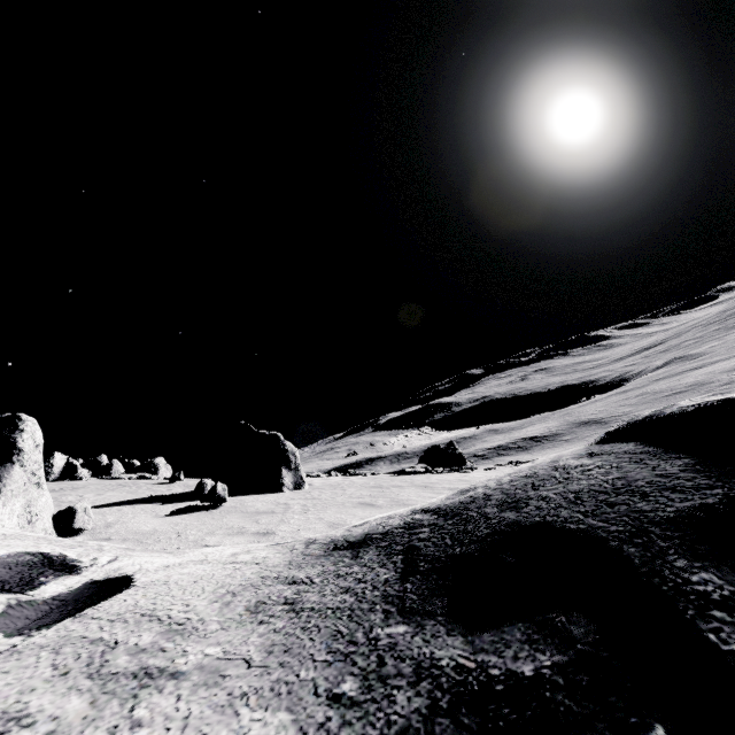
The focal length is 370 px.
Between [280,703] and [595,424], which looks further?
[595,424]

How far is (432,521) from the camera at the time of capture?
3.34m

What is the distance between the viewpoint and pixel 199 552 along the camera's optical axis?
3824 millimetres

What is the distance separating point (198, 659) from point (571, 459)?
3.45 metres

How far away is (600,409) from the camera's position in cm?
6894

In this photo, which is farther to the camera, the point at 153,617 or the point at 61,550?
the point at 61,550

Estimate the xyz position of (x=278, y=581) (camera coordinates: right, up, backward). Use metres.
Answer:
(-0.72, -1.74, -2.99)

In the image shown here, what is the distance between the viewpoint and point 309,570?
10.1 ft

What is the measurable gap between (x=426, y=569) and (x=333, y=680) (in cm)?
100

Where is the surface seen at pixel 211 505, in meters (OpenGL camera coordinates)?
(-4.29, -3.82, -10.13)

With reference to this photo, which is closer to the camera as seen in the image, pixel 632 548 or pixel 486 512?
pixel 632 548

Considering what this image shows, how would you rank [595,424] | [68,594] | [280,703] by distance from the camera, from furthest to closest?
[595,424] > [68,594] > [280,703]

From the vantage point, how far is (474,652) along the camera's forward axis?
6.45ft

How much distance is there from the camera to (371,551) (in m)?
3.17

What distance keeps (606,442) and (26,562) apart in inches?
227

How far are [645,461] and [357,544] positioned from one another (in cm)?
260

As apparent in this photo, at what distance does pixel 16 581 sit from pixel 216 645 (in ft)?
7.45

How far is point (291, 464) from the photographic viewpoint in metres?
13.9

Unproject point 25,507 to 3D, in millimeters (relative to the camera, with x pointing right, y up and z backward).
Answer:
(-5981, -2443, -6434)

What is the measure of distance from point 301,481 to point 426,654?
495 inches

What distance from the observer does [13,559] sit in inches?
132

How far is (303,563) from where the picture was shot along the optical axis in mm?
3236

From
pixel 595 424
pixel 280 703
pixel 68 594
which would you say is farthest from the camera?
pixel 595 424
